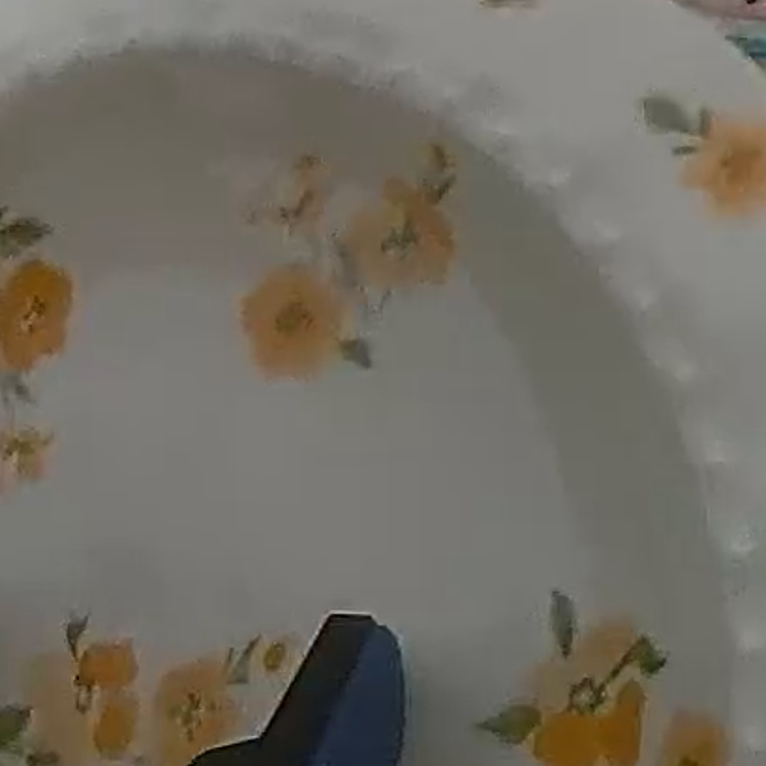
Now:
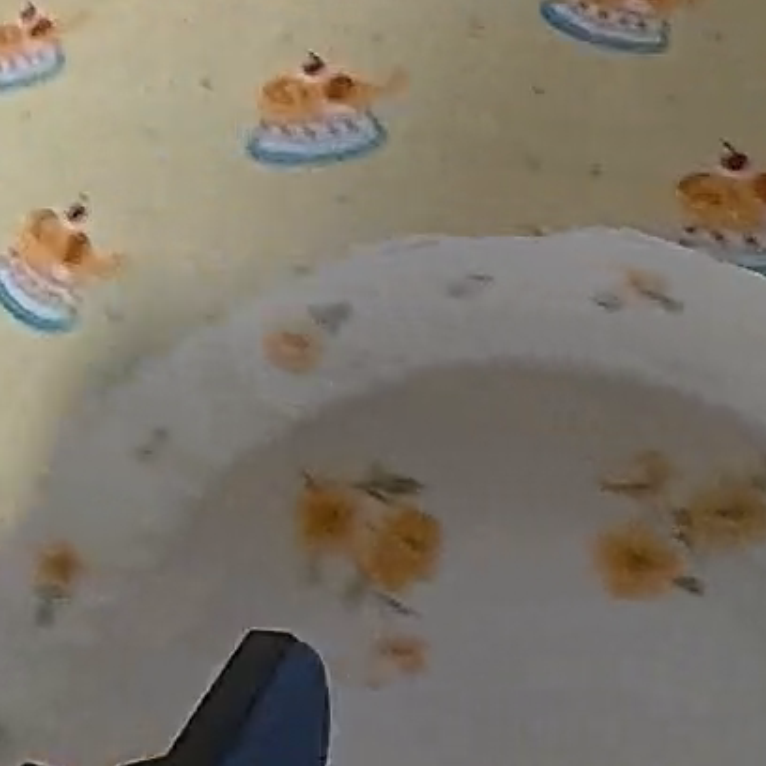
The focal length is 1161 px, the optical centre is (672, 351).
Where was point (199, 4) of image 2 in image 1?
out of view
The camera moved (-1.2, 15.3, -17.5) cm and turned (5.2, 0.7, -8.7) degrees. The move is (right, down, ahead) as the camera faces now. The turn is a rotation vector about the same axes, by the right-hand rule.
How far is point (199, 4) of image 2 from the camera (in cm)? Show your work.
In image 1: out of view, so can't triangulate
Depth ≈ 30.7 cm
